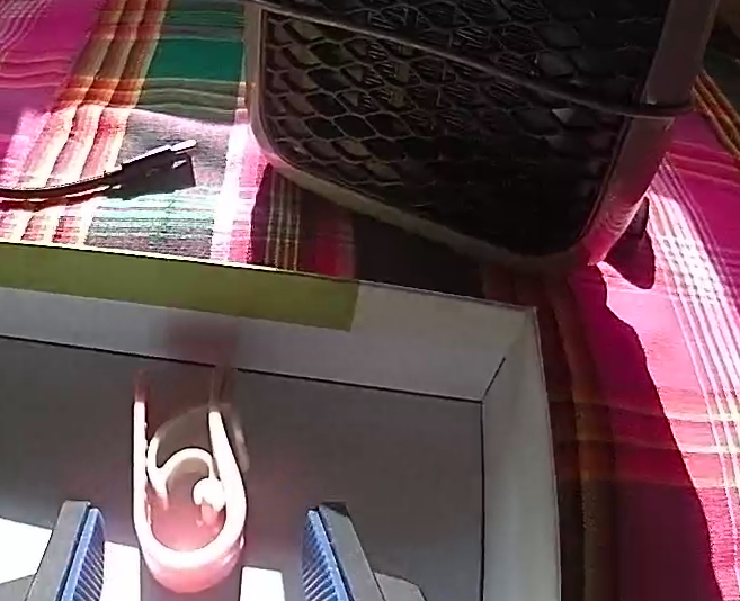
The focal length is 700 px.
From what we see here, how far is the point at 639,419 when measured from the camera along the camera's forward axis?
0.580 ft

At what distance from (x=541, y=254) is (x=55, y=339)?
0.417 ft

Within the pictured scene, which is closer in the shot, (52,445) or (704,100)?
(52,445)

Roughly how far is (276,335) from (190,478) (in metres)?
0.04

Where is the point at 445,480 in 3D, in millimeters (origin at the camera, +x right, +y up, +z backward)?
(18, -40, -153)

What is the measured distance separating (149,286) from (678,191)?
207 mm

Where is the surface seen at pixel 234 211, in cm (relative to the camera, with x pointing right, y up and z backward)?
(-3.9, 2.7, -20.1)

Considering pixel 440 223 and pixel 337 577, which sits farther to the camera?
pixel 440 223

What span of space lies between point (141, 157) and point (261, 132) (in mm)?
43

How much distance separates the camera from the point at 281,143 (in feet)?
0.63

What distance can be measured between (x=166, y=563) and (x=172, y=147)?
14.0 cm

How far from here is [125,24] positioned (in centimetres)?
27.8

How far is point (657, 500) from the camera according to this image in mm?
162

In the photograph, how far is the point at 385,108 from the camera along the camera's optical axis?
0.557ft

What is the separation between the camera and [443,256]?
198 millimetres

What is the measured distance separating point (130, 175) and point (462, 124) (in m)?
0.10

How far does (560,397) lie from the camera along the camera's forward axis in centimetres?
17.6

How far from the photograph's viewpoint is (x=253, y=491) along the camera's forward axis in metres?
0.14

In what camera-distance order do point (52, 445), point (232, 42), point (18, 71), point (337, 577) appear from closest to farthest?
1. point (337, 577)
2. point (52, 445)
3. point (18, 71)
4. point (232, 42)

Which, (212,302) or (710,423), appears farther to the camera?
(710,423)

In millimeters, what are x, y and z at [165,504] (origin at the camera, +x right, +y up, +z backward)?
(-38, -39, -123)

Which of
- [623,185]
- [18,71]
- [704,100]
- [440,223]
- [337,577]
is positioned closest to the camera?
[337,577]

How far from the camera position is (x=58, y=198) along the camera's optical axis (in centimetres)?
19.5
